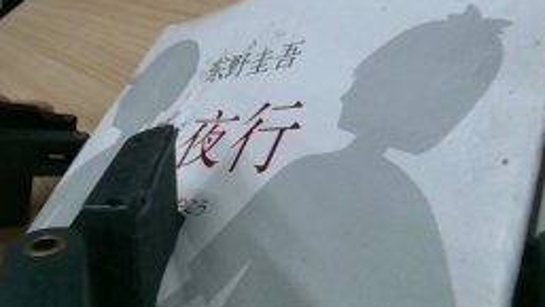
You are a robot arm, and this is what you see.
### So is pixel (1, 181) further from the camera than 30 centimetres, would you say? True or false?
False.

### Determine whether pixel (128, 255) is located at a distance greater than 4 centimetres from the camera. True or false?
True.

### Depth of pixel (71, 32) from the viewer?
About 37.4 centimetres.

### Is pixel (264, 30) more remote from the camera than pixel (242, 219)? True or false?
True.

### Please estimate how far pixel (242, 219) lies from pixel (1, 181).
About 14.9 centimetres.

### Answer this for the image: pixel (227, 147) closer to the camera than pixel (418, 155)? True or false?
False.

### Based on this photo, what's the distance between pixel (128, 255) and pixel (418, 155)?
About 5.4 centimetres.

